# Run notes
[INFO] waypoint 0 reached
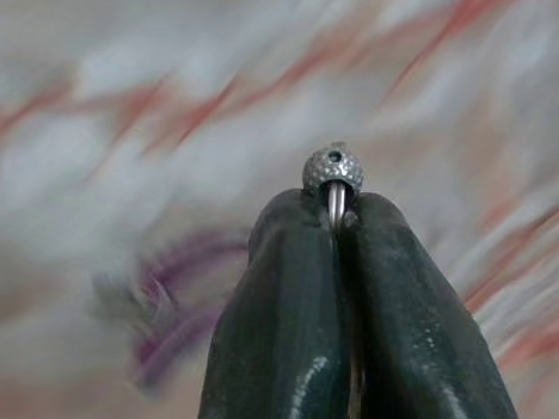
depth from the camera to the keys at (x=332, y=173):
9 cm.
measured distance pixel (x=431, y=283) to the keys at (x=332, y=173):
3 cm.
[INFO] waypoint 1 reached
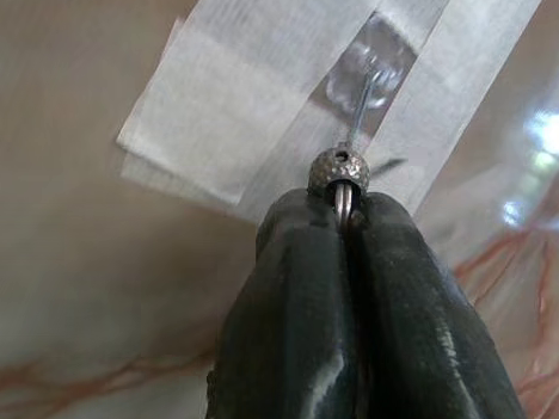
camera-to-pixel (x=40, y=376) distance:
11 cm.
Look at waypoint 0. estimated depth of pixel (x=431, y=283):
7 cm.
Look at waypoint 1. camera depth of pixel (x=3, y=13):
7 cm.
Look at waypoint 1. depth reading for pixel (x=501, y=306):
21 cm.
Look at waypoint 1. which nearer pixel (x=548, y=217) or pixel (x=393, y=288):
Pixel (x=393, y=288).
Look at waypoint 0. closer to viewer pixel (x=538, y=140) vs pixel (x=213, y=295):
Pixel (x=213, y=295).
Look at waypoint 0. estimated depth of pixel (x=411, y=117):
19 cm.
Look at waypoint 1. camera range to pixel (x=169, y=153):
10 cm.
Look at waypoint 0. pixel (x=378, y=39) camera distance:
16 cm.
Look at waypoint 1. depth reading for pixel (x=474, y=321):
6 cm.
